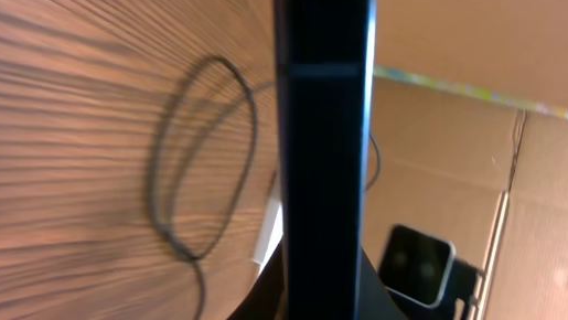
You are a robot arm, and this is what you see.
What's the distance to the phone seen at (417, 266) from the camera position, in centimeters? 22.5
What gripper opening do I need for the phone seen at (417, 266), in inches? 1.6
